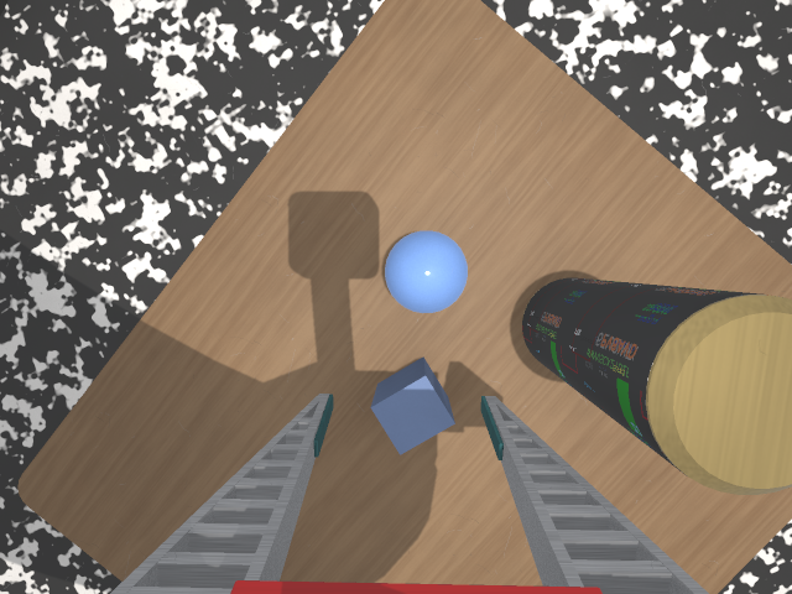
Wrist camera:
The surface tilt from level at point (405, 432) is 0°.
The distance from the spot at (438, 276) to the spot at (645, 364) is 100 millimeters.
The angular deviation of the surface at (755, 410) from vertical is 90°.
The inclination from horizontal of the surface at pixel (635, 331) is 90°.
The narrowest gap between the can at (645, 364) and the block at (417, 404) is 53 millimeters.
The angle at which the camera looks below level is 85°.
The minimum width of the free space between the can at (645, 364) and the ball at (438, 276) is 39 millimeters.
